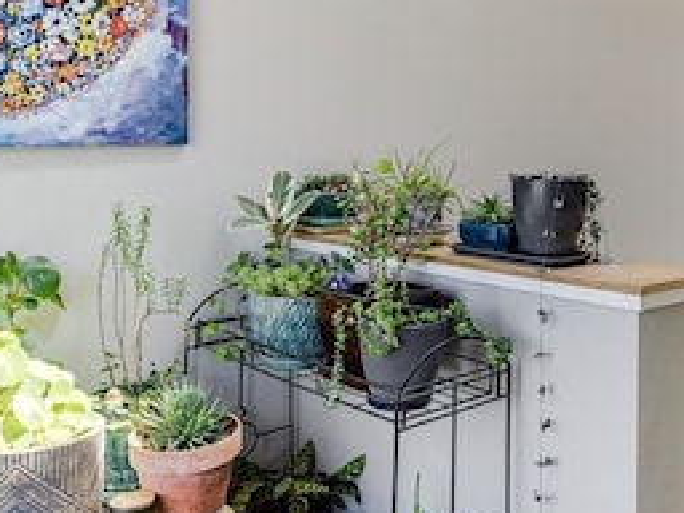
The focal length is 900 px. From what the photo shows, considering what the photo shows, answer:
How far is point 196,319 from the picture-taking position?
103 inches

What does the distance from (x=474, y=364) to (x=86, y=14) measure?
128 centimetres

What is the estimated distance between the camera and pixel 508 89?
3.28 meters

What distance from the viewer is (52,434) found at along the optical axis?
1.90 m

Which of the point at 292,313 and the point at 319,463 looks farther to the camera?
the point at 319,463

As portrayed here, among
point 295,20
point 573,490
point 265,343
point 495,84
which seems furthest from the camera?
point 495,84

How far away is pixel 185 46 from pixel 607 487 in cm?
157

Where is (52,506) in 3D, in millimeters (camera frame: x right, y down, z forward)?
(-539, 478, 1888)

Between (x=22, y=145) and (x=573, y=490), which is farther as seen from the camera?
(x=22, y=145)

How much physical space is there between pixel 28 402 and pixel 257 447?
0.94 meters

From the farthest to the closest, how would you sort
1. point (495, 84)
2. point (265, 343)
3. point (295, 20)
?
point (495, 84), point (295, 20), point (265, 343)

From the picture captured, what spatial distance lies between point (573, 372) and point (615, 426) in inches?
5.6

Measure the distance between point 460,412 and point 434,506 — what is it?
0.90 feet

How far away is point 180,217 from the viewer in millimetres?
2549

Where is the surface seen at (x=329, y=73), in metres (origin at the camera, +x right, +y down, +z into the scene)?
(-0.03, -0.56, 2.80)

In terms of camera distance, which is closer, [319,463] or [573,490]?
[573,490]

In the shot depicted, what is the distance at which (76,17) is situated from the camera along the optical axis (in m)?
2.34

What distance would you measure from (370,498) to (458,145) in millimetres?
1319

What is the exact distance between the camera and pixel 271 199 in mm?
2435

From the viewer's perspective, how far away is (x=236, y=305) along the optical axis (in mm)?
2651

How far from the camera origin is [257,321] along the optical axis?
224 centimetres

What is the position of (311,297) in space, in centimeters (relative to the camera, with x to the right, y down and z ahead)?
(-6, 10, 215)

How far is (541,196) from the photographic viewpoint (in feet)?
6.06
